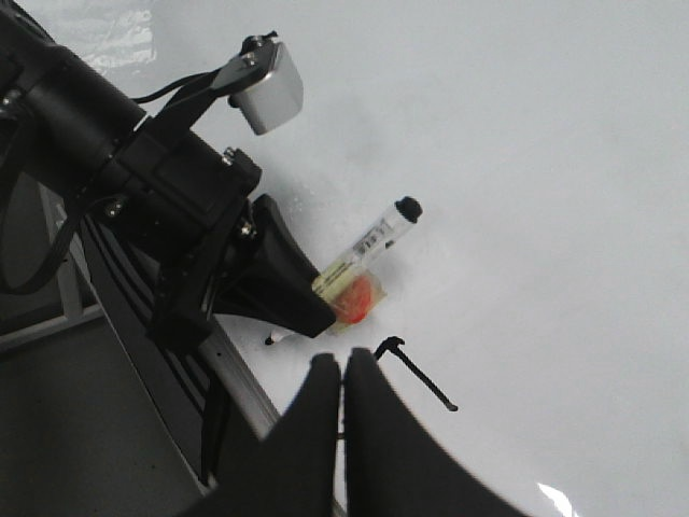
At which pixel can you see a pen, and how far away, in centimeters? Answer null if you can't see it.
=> (367, 250), 28.9 cm
